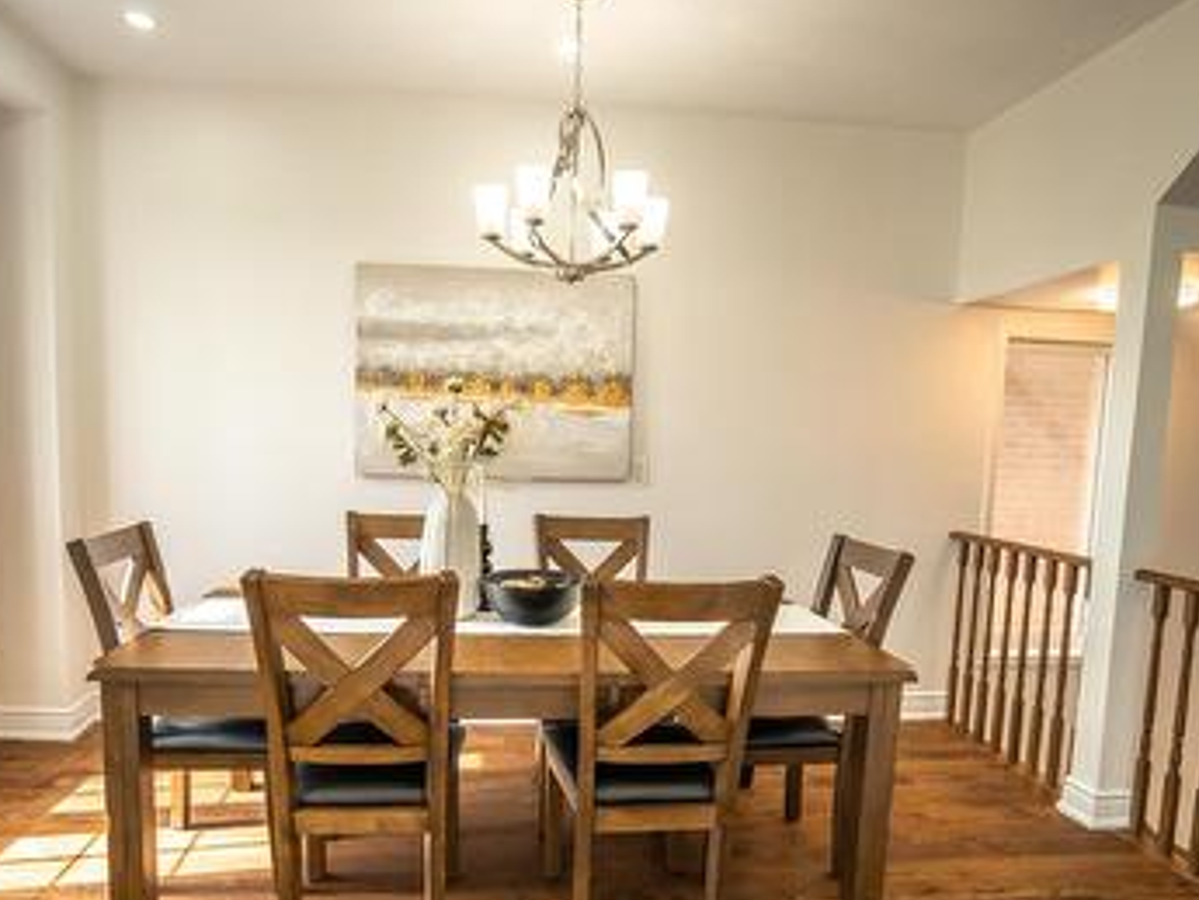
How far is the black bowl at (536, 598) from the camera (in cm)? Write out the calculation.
Endpoints: (484, 595), (577, 595)
True size ~ 27.1 cm
Size in pixels = 577 - 484 = 93 px
Focal length ~ 780 px
Distance from the camera = focal length * true size / size in pixels = 780 * 27.1 / 93 = 227.3 cm
